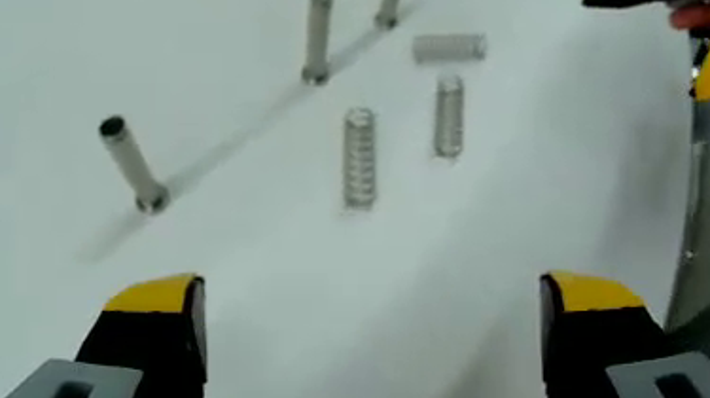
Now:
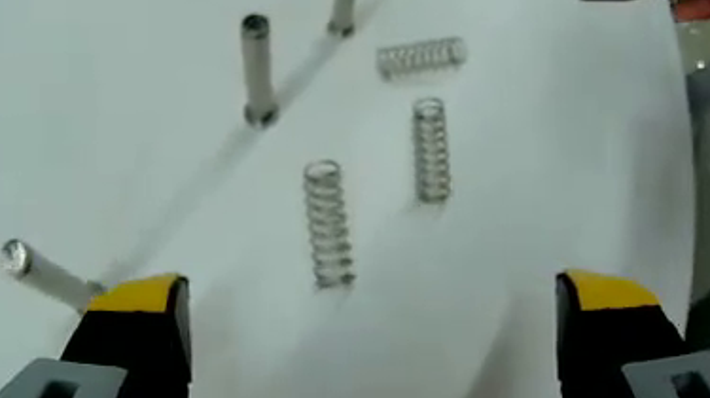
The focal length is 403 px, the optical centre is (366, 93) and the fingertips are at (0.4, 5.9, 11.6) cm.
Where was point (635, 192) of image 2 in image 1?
[627, 181]
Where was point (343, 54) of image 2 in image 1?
[385, 41]
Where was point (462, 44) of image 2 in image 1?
[486, 41]
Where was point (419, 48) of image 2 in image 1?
[449, 39]
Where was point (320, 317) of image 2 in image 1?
[343, 232]
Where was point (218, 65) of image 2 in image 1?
[281, 37]
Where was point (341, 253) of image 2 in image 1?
[367, 184]
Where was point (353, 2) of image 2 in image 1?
out of view
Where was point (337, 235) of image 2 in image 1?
[366, 170]
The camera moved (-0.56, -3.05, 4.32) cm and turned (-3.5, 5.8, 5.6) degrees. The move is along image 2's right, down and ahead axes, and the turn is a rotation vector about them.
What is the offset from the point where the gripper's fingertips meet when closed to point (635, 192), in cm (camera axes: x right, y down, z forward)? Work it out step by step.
In image 1: (627, 181)
Lens distortion: too large to triangulate
Depth by eye ≈ 19.3 cm
Right of the camera ≈ 15.7 cm
Down from the camera ≈ 5.8 cm
Offset = (right, down, depth) - fingertips = (15.7, 5.8, 19.3) - (0.4, 5.9, 11.6) = (15.3, -0.1, 7.7) cm
Between the fingers? no
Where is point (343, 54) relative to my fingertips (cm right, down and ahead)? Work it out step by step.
In image 1: (385, 41)
Lens distortion: small
Corrected for the turn = (385, 41) rotated by (3.5, -5.8, -5.6) degrees = (338, 16)
Parallax in y = 16 - 54 = -38 px
Pixels from centre = 16 - 93 = -77 px
Depth = (focal length * move down - pixels from centre * move ahead) / parallax = (403 * (-3.05) - (-77) * 4.32) / (-38) = (-1229.15 - (-332.64)) / (-38) = -896.51 / (-38) = 23.6 cm
Right of the camera = (x - centre x) * depth / focal length = (343 - 366) * 23.6 / 403 = -1.3 cm
Down from the camera = (y - centre y) * depth / focal length = (54 - 93) * 23.6 / 403 = -2.3 cm
Offset = (right, down, depth) - fingertips = (-1.3, -2.3, 23.6) - (0.4, 5.9, 11.6) = (-1.7, -8.2, 12.0) cm
Between the fingers? no
